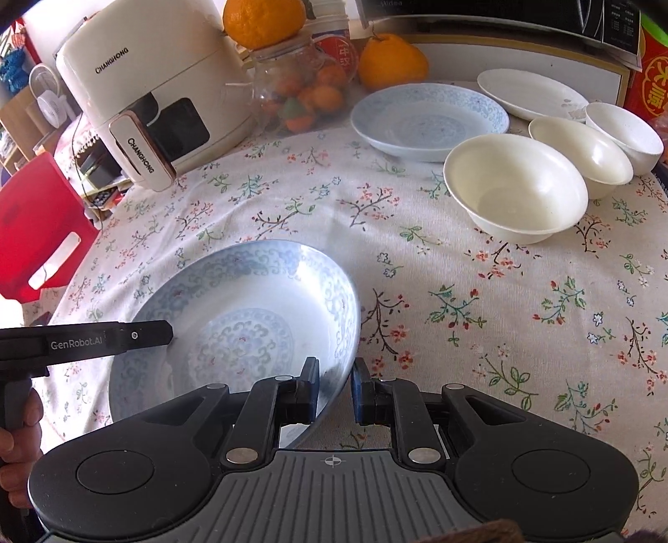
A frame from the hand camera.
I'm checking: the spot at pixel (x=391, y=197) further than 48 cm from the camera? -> No
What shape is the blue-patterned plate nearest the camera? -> Round and shallow
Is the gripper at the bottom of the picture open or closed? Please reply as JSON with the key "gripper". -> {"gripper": "closed"}
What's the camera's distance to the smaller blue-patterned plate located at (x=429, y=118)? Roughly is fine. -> 33 cm
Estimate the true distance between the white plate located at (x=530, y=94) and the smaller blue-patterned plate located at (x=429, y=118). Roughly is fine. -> 21 cm
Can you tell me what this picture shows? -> A black gripper is at a table with a flowered cloth, where there are plates, bowls, oranges and a cream Changhong appliance.
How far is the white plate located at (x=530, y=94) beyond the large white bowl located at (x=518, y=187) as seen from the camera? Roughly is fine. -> 11 cm
